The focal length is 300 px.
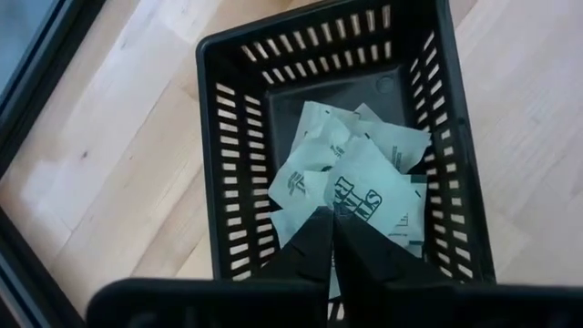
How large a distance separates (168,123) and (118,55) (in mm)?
76

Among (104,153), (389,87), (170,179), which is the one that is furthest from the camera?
(104,153)

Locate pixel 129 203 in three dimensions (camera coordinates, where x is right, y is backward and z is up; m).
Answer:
(-0.124, -0.222, -0.028)

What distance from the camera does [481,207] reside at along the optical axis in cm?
10.7

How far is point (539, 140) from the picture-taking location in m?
0.147

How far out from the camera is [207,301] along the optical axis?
1.39 inches

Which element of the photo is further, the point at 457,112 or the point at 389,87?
the point at 389,87

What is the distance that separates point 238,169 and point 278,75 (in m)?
0.061

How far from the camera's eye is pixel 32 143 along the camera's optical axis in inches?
10.11

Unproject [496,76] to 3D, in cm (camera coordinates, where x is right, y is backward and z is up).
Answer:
(10.7, -15.4, 4.7)

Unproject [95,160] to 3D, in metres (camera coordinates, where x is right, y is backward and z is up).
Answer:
(-0.159, -0.234, 0.005)

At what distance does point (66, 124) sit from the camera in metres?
0.246

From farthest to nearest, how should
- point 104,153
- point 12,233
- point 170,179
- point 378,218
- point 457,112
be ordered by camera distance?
1. point 12,233
2. point 104,153
3. point 170,179
4. point 378,218
5. point 457,112

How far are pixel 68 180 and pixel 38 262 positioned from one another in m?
0.075

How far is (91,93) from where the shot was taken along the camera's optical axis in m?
0.239

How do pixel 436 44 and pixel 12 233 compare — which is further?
pixel 12 233

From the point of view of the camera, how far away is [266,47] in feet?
0.491

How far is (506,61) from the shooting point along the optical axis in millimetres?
153

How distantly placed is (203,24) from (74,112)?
5.35 inches

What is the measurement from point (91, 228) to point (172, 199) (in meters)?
0.081

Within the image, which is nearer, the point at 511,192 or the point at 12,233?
the point at 511,192

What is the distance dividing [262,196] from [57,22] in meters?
0.220

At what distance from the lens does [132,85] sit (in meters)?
0.227
